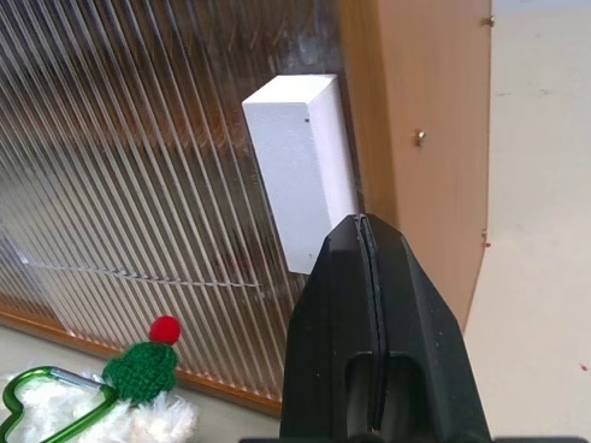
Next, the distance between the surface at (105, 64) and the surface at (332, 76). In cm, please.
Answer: approx. 6.8 cm
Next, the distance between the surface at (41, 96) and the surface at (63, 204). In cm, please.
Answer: approx. 4.8 cm
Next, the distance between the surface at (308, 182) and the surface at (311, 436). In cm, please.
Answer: approx. 5.7 cm
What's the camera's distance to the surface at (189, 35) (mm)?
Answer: approx. 113 mm
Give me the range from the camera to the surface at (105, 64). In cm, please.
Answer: approx. 13.1 cm
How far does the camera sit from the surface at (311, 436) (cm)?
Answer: approx. 6.3 cm
